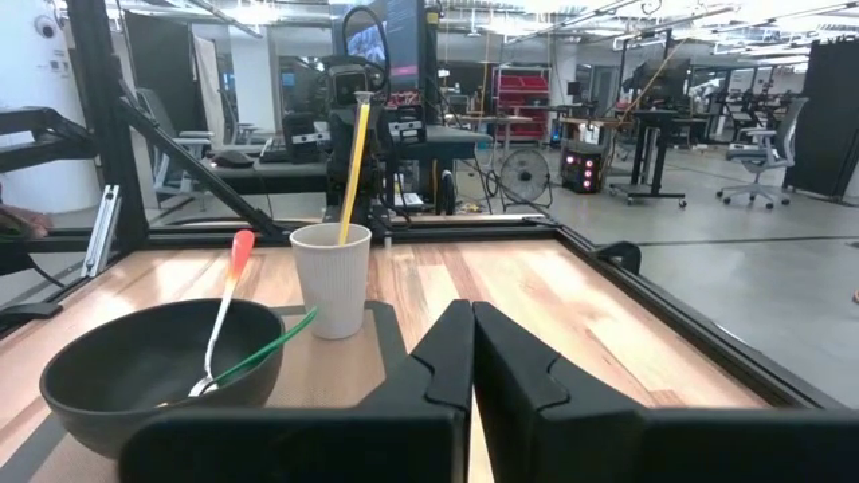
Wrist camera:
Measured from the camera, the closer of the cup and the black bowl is the black bowl.
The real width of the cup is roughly 6.6 centimeters.
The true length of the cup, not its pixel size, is 12.3 centimeters.
